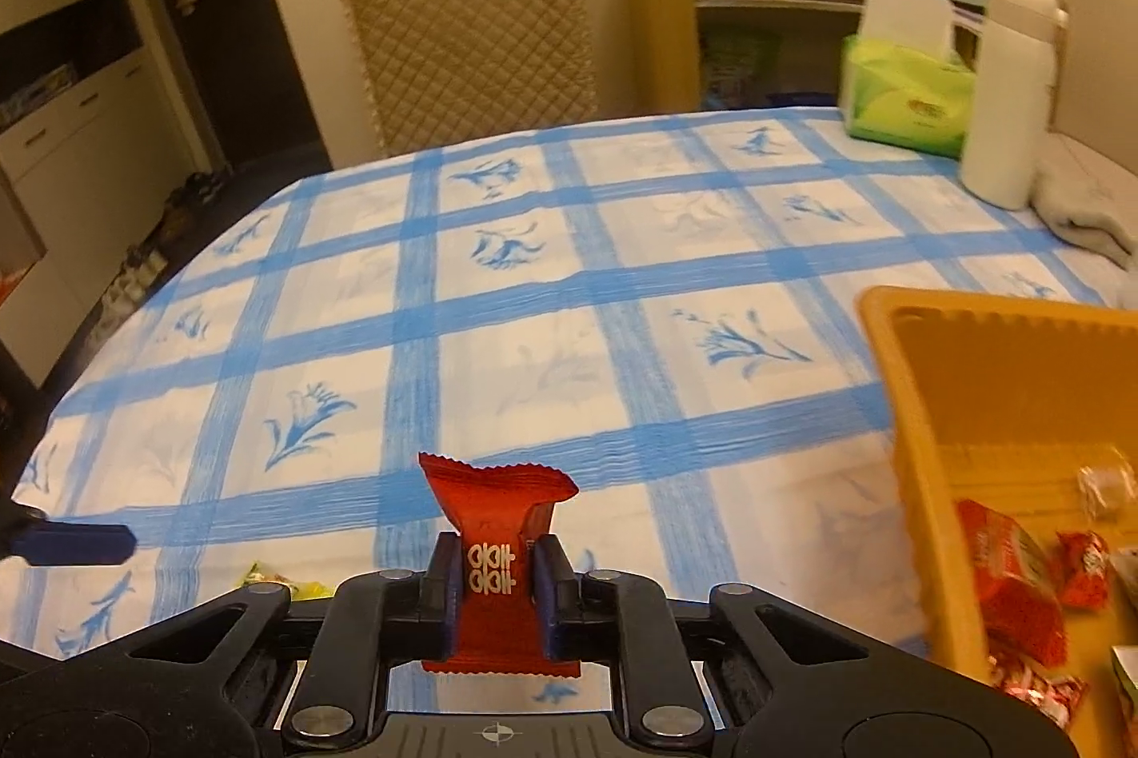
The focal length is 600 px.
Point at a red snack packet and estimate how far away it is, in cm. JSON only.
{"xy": [500, 510], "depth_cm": 14.4}
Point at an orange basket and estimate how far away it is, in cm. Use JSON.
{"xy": [1007, 395], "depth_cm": 18.9}
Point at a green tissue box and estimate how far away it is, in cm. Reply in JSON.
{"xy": [908, 99], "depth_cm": 37.1}
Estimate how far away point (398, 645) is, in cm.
8.7
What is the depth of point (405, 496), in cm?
25.4
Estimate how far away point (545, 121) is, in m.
1.039
